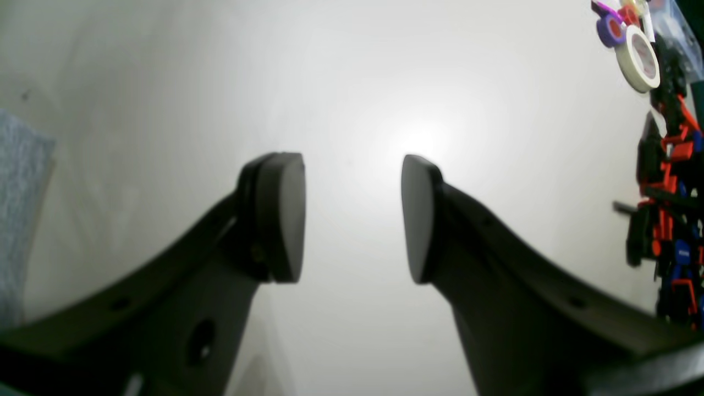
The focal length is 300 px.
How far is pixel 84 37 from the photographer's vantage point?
18.6 centimetres

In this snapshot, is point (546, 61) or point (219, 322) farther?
point (546, 61)

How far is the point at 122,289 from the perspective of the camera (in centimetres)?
5.8

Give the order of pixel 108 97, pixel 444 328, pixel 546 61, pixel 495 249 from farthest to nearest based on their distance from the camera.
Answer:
pixel 546 61 > pixel 444 328 > pixel 108 97 > pixel 495 249

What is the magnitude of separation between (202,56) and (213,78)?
0.017m

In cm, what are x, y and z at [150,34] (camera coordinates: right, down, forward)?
(-13.8, -11.2, 20.4)

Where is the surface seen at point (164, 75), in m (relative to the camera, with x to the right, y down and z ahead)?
(-0.128, -0.083, 0.203)

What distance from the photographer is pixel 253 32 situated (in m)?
0.235

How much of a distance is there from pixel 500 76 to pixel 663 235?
1.128ft

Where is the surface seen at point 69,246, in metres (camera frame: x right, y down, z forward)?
(-0.160, 0.027, 0.168)

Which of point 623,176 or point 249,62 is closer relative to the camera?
point 249,62

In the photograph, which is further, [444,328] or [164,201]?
[444,328]

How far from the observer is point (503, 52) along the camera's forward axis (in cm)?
36.9

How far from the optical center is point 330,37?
26.4 cm

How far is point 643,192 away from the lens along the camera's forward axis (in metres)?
0.466

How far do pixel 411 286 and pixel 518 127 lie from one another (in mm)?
240

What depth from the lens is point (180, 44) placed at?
0.211 metres

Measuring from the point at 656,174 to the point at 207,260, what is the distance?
628mm

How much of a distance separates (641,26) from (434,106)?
52.3cm

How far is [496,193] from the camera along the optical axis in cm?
32.7

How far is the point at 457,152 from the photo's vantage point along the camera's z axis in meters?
0.310

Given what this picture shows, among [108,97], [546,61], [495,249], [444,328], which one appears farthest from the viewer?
[546,61]

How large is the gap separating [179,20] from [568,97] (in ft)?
1.554
